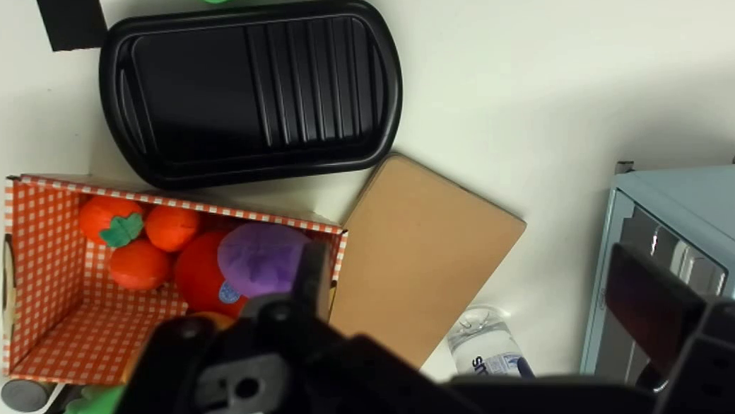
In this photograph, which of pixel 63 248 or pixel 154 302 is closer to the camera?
pixel 63 248

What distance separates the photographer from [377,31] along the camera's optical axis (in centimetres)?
44.0

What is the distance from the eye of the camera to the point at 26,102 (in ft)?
1.50

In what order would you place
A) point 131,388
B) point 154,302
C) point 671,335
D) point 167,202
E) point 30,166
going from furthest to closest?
point 154,302 → point 30,166 → point 167,202 → point 671,335 → point 131,388

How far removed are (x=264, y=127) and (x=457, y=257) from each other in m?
0.24

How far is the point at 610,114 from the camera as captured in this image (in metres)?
0.52

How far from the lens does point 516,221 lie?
0.55m

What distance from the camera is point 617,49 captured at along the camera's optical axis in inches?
19.32

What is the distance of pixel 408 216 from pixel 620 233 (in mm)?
212

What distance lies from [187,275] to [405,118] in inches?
9.77

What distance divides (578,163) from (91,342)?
0.51 metres

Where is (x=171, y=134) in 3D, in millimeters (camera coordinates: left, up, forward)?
(183, 67, 482)

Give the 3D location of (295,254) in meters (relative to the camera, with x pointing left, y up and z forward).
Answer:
(0.057, -0.038, 0.415)

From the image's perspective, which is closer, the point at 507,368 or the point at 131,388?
the point at 131,388

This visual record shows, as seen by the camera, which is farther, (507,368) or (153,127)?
(507,368)

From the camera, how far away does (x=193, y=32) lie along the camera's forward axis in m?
0.44

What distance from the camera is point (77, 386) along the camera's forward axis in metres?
0.52

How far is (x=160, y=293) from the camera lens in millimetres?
537

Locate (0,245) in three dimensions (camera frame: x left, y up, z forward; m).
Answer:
(0.363, -0.038, 0.514)

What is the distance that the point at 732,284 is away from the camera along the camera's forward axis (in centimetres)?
37.9

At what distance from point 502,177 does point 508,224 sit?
5.1 cm

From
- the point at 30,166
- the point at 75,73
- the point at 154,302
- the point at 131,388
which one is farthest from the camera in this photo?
the point at 154,302

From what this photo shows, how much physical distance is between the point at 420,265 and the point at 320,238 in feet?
0.46
